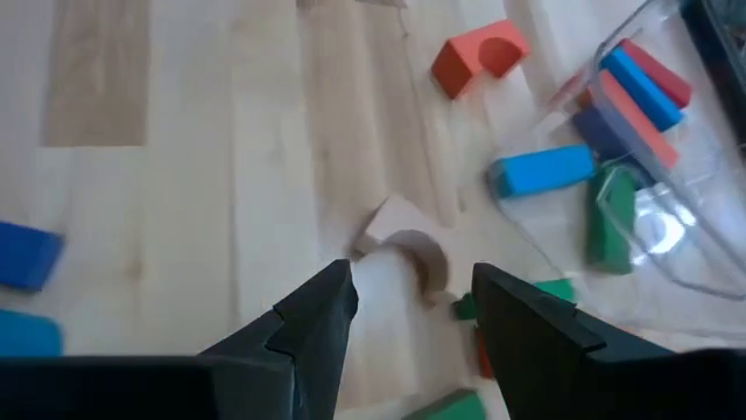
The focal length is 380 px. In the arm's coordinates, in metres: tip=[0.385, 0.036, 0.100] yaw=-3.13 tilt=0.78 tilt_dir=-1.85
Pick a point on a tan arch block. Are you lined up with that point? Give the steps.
Tan arch block: pixel (412, 224)
Spot straight below the gripper: (346, 317)
Error right in the image ≈ 0.028 m
Error up in the image ≈ 0.044 m
Image right, in the arm's axes = (cos(yaw), sin(yaw)) = (cos(-3.13), sin(-3.13)) = (-1.000, -0.012)
Image up, in the arm's axes = (-sin(yaw), cos(yaw)) = (0.012, -1.000)
Move = error right * image right + error up * image up = 0.028 * (-1.000, -0.012) + 0.044 * (0.012, -1.000) = (-0.027, -0.044) m
New position = tip + move = (0.385, 0.036) + (-0.027, -0.044) = (0.358, -0.008) m
Distance to move = sqrt((-0.027)^2 + (-0.044)^2) = 0.052 m
Lined up (within 0.02 m)? 0.052 >= 0.02, so no
